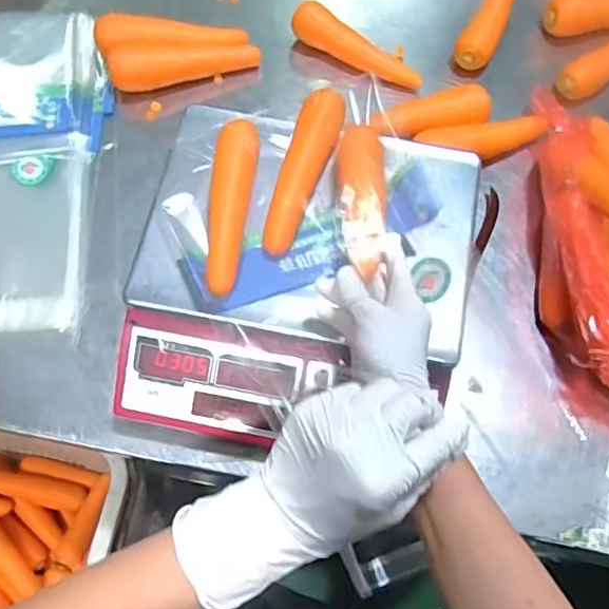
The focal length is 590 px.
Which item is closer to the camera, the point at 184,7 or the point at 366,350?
the point at 366,350

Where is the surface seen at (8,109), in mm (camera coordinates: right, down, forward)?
(-354, -233, 703)

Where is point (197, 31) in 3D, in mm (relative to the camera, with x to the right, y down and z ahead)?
(-130, -331, 721)

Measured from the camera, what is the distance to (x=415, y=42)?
2.554ft

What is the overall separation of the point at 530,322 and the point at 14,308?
0.543m

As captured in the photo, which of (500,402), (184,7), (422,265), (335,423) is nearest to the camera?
(335,423)

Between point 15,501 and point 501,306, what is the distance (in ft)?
2.551

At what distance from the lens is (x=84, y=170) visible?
2.234ft

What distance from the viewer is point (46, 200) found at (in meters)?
0.660

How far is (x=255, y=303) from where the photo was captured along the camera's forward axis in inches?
20.25

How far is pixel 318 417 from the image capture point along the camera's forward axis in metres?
0.305

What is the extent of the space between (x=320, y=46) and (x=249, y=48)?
89mm

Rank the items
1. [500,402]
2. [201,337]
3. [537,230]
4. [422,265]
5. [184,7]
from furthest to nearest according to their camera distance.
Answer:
[184,7]
[537,230]
[500,402]
[201,337]
[422,265]

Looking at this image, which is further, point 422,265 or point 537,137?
point 537,137

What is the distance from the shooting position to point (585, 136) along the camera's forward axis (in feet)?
2.134

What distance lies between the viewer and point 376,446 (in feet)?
0.949

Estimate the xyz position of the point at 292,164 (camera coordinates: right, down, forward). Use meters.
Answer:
(-0.011, -0.127, 0.537)

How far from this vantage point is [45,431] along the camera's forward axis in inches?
22.22

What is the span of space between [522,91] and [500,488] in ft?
1.645

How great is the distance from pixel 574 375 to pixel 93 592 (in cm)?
50.7

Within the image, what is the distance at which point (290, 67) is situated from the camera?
0.753 m

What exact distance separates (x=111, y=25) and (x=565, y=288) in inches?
23.37

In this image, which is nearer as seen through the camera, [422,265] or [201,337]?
[422,265]
